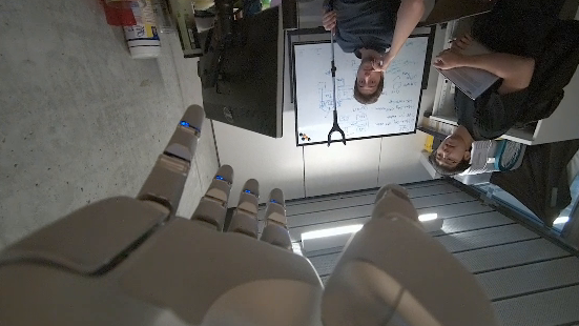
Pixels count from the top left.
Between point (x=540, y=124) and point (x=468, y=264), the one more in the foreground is point (x=540, y=124).
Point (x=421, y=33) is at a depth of 2.0 m.
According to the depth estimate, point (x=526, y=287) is 1.5 m from the camera.
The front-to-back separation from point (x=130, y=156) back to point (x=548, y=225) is 1.0 m.
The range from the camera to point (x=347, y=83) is 2.0 m.
